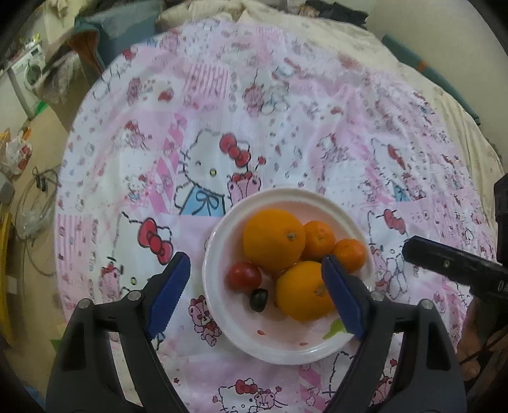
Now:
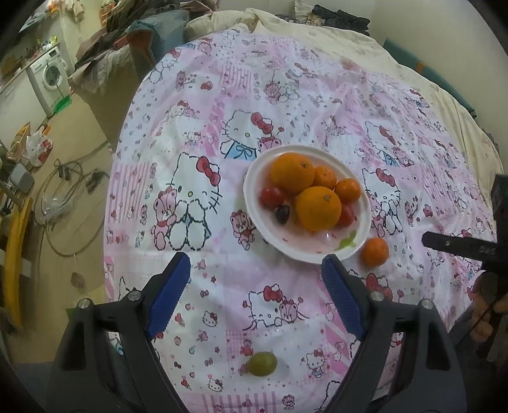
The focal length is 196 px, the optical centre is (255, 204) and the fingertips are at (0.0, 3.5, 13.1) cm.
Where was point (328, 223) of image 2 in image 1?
[318, 316]
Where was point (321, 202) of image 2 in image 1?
[310, 298]
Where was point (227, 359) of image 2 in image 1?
out of view
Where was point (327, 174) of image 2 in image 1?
[323, 237]
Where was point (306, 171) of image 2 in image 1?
[292, 245]
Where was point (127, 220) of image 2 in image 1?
[79, 290]
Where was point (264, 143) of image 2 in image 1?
[237, 183]
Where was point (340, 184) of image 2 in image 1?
[339, 247]
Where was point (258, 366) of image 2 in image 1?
out of view
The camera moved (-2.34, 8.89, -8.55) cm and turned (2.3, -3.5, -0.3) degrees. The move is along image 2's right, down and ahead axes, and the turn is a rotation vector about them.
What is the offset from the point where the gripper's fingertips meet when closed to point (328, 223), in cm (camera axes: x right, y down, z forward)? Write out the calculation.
Match in image 1: (318, 316)
Lens distortion: too large to triangulate
Estimated depth ≈ 23.3 cm
Right of the camera ≈ 9.1 cm
Down from the camera ≈ 2.4 cm
From the fingertips = (right, down, depth) - fingertips = (9.1, 2.4, 23.3) - (0.0, 3.5, 13.1) = (9.1, -1.1, 10.2) cm
If I closed now, would that point be between the fingertips? no
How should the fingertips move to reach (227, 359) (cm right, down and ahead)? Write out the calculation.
Match in image 1: out of view, so can't triangulate
Estimated depth ≈ 16.0 cm
Right of the camera ≈ -3.0 cm
Down from the camera ≈ 16.7 cm
From the fingertips = (right, down, depth) - fingertips = (-3.0, 16.7, 16.0) - (0.0, 3.5, 13.1) = (-3.0, 13.2, 2.9) cm
If I closed now, would that point be between the fingertips? no
